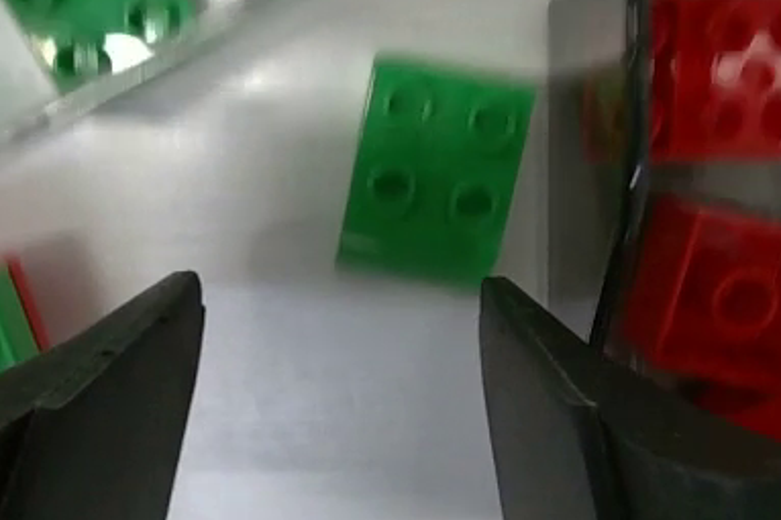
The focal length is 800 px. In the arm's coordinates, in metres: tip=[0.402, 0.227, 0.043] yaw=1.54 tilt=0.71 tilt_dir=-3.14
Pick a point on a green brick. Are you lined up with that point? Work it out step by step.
Green brick: at (443, 131)
Going straight down, the gripper lands at: (343, 269)
Error right in the image: about 0.020 m
Error up in the image: about 0.030 m
Image right, in the arm's axes = (cos(yaw), sin(yaw)) = (cos(1.54), sin(1.54)) = (0.031, 1.000)
Image up, in the arm's axes = (-sin(yaw), cos(yaw)) = (-1.000, 0.031)
Move = error right * image right + error up * image up = 0.020 * (0.031, 1.000) + 0.030 * (-1.000, 0.031) = (-0.029, 0.021) m
Target = tip + move = (0.402, 0.227) + (-0.029, 0.021) = (0.373, 0.248) m
Length of the move = sqrt((-0.029)^2 + 0.021^2) = 0.036 m
Lined up (within 0.02 m)? 0.036 >= 0.02, so no
